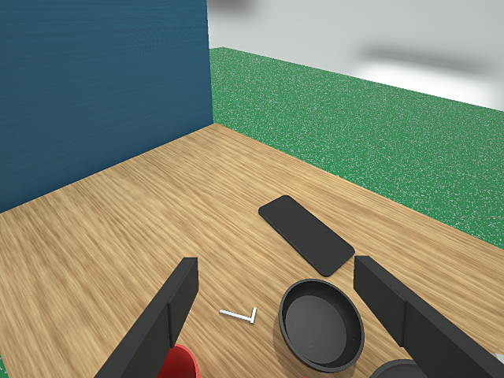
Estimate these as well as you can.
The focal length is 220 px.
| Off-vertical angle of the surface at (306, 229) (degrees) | 90 |
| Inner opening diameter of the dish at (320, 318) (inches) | 3.4 |
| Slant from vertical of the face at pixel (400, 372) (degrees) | 62 |
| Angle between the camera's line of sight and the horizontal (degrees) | 41 |
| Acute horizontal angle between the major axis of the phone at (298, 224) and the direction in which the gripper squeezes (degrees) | 53 |
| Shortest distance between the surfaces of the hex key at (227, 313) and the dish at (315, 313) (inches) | 1.2 |
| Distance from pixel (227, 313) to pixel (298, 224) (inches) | 7.1 |
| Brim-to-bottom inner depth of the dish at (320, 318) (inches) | 0.9 |
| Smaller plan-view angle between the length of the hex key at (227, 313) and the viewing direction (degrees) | 79 |
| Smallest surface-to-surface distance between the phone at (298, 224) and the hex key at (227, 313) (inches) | 4.0 |
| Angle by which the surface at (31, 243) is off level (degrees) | 0 |
